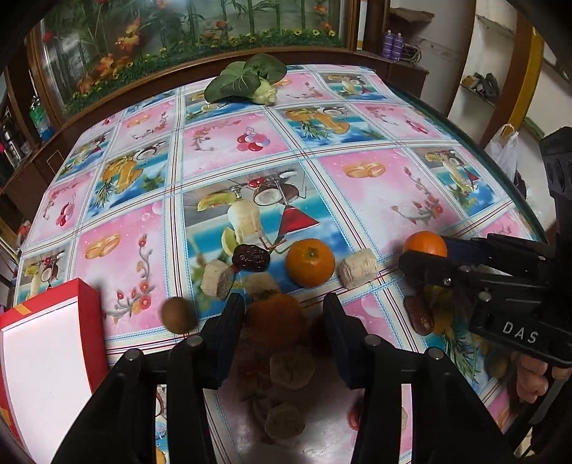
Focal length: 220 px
Going straight to the orange at [310, 261] from the brown round fruit at [177, 313], does the wrist move toward the image's right or left side?
Right.
If you numbered the brown round fruit at [177, 313] and the orange at [310, 261] from right to left, which would get number 1: the brown round fruit at [177, 313] or the orange at [310, 261]?
The orange.
